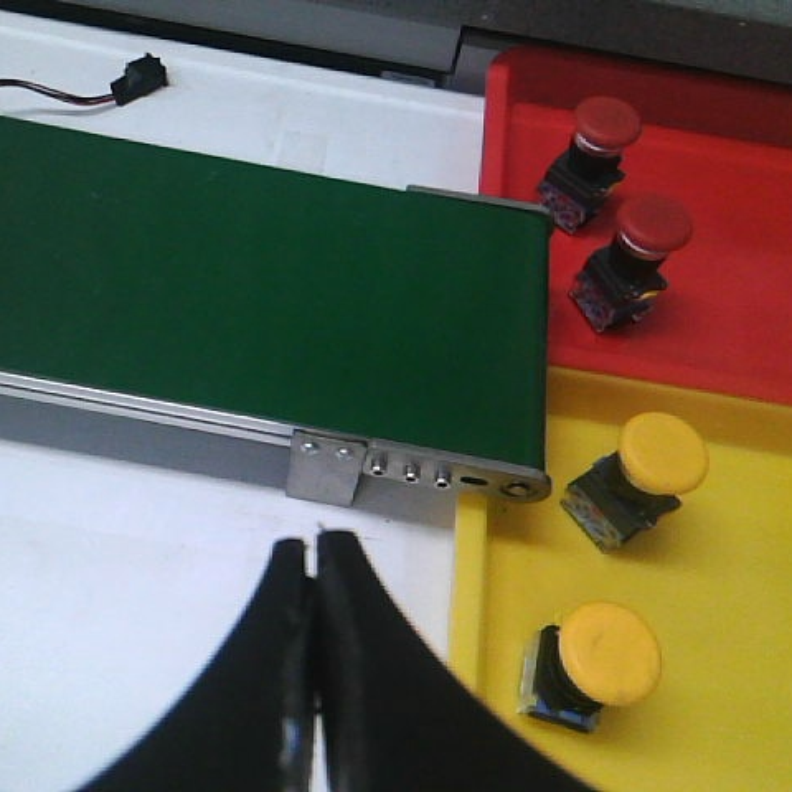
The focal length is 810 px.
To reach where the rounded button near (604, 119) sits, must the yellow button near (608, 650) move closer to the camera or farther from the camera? farther
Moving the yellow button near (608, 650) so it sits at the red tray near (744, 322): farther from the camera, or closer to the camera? farther
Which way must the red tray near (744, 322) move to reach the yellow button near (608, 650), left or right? left
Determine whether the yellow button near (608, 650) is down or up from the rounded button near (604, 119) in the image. down
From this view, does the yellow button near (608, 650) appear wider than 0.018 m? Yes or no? yes
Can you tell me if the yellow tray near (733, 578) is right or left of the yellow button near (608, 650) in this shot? right
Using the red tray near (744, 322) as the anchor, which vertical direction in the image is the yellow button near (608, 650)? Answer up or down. down
